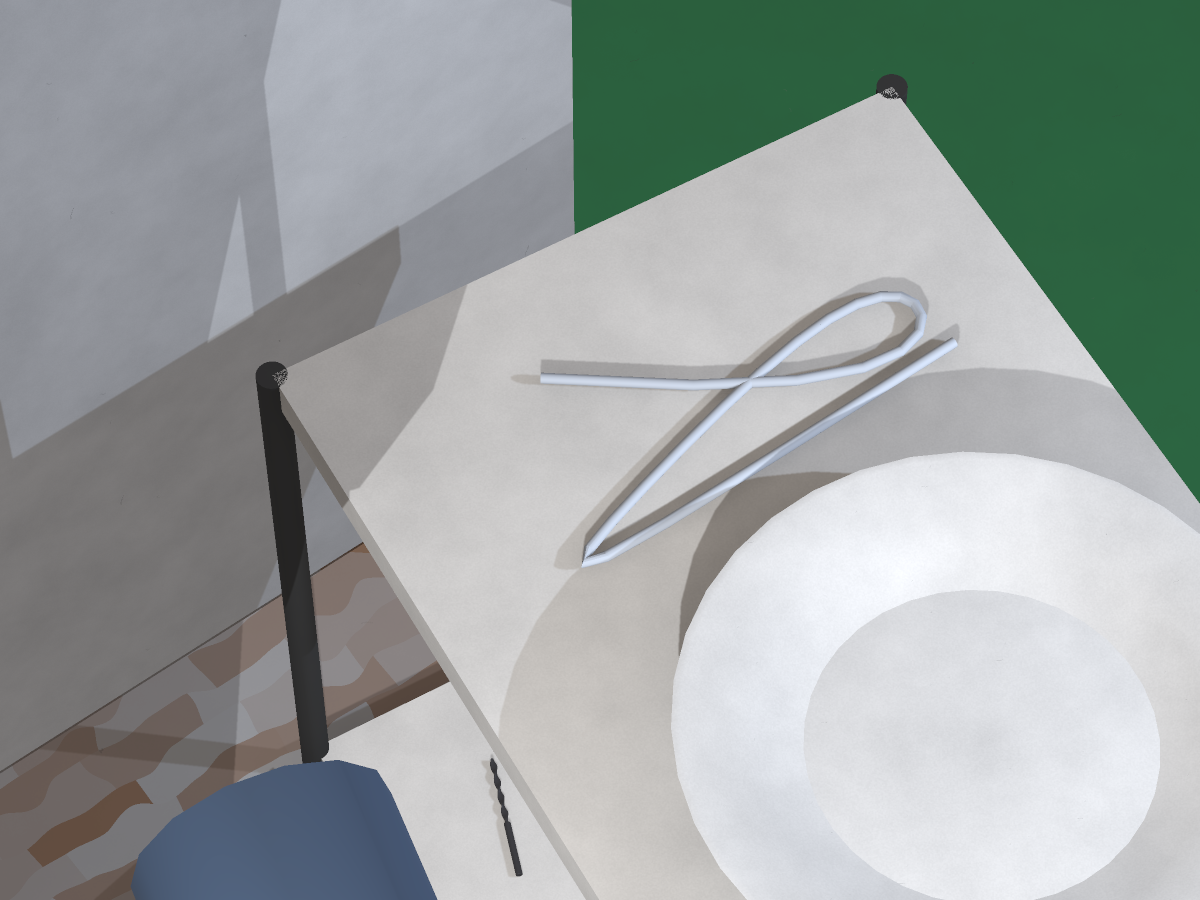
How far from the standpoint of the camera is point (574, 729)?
1637 mm

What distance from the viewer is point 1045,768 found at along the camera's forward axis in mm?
1624

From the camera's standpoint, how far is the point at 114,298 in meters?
2.28

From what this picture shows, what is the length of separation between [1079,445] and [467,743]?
377mm

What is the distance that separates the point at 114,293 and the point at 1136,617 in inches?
30.29

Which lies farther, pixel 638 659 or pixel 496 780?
pixel 496 780

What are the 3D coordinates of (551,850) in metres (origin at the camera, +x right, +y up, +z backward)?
(-0.020, -0.169, -1.940)

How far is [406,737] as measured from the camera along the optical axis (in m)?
1.97

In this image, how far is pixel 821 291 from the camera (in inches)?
68.32

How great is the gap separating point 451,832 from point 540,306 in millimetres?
305

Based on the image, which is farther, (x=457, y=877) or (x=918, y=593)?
(x=457, y=877)

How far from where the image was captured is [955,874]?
5.256 ft

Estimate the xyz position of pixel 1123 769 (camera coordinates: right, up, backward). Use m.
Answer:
(0.184, -0.113, -1.624)

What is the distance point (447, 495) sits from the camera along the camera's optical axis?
1.69m

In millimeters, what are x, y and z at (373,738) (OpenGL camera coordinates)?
(-97, -123, -1969)

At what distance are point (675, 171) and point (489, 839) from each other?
1.37 metres

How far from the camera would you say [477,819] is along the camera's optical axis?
1948 millimetres

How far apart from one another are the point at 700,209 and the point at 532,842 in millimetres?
325

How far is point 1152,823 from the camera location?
5.285 ft

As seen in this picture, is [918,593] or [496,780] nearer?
[918,593]
